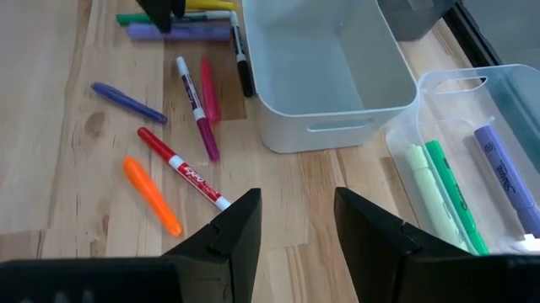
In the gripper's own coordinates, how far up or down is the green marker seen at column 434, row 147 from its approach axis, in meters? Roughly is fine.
Down 0.04 m.
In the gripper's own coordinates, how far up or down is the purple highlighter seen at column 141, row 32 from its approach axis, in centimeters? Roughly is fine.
Up 8 cm.
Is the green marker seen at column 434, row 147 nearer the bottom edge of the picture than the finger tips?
No.
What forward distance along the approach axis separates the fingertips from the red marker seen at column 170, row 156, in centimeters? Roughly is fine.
14 cm.
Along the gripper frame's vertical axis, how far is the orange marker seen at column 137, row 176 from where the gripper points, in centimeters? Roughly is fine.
Down 5 cm.
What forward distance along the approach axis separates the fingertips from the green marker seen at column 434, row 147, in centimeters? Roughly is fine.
17 cm.
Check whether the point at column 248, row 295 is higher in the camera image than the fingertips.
No.
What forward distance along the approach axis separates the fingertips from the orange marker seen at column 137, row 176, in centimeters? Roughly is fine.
12 cm.
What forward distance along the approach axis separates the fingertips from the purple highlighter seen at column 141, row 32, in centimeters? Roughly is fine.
25 cm.
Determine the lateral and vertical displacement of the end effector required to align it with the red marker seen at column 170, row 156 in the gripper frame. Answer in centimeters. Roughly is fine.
Left 11 cm / down 4 cm.
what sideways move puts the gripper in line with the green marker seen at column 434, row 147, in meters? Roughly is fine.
Right 0.15 m.
